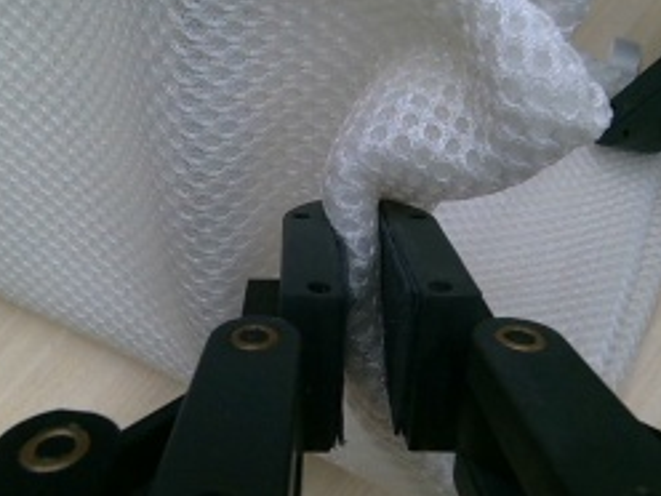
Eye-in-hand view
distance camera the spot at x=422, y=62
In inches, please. 3.8
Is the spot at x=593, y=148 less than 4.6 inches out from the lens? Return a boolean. false
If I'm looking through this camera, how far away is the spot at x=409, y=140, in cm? 9.4
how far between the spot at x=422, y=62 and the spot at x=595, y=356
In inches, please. 4.9
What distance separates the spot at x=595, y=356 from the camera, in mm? 179
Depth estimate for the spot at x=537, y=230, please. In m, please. 0.195
